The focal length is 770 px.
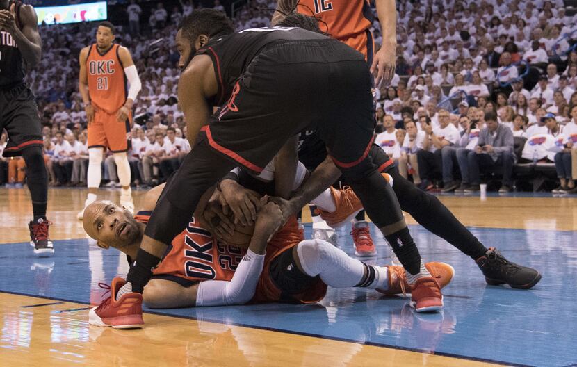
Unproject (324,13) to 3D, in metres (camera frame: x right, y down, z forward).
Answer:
(0.20, -0.95, 4.34)

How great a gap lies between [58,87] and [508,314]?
2198 cm

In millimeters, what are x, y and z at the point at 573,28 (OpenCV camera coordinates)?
(4838, -2640, 13156)

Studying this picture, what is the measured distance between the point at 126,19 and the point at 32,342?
23148 millimetres

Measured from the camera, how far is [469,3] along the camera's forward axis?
49.9 ft

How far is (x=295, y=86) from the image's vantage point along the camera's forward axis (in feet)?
8.38

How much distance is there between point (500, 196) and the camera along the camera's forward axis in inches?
407

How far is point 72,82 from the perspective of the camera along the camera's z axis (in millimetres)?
23172

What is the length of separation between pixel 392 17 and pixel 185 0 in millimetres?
20095

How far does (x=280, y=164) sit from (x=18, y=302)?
1244 mm

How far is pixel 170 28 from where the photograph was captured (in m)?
22.5

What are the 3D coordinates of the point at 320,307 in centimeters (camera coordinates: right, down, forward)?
(13, 49, 308)

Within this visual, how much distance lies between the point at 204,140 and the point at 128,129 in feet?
19.3

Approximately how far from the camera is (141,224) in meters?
3.13

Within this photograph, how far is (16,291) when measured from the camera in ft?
11.4

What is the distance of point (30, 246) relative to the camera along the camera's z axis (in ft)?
17.8

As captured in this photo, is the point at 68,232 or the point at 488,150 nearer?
the point at 68,232

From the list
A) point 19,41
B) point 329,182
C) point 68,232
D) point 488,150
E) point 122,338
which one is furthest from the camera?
point 488,150

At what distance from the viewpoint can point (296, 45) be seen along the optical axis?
2.64 meters

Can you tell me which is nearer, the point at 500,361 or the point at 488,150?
the point at 500,361

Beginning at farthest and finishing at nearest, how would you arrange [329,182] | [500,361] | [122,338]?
[329,182]
[122,338]
[500,361]

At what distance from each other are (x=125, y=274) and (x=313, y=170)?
115cm
